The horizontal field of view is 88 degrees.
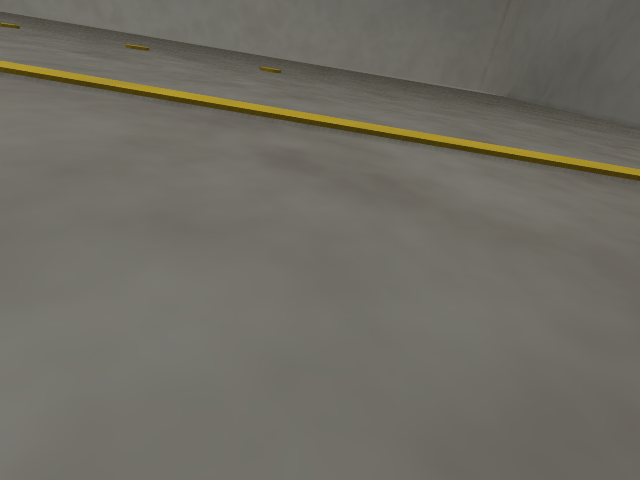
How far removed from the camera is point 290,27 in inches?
276.20

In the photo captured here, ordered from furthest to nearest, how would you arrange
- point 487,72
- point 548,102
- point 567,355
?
point 487,72
point 548,102
point 567,355

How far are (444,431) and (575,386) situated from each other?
103 millimetres

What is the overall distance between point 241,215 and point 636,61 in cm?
478.9

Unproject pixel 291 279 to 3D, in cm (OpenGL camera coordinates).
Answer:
(-2.2, -3.1, -25.9)

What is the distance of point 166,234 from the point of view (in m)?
0.289

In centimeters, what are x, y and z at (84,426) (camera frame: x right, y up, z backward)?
(-10.2, -8.1, -14.4)

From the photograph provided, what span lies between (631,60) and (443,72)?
13.643 ft

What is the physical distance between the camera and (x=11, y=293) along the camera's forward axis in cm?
20.4

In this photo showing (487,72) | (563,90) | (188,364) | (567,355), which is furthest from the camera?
(487,72)

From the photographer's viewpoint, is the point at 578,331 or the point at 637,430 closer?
the point at 637,430

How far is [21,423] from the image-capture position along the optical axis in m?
0.141

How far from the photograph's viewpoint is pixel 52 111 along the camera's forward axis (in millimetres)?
587

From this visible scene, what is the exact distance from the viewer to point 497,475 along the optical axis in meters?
0.152

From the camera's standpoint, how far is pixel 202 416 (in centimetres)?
15.5

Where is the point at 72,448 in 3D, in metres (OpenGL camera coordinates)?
(-0.101, -0.085, -0.136)

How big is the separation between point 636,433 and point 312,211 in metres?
0.300

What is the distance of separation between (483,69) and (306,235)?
27.537ft

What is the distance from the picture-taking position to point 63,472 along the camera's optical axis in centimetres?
12.8

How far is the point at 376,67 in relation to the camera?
7.220 meters

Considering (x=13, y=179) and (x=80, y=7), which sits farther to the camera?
(x=80, y=7)

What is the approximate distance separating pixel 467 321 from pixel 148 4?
364.74 inches

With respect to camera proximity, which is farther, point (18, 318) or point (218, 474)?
point (18, 318)
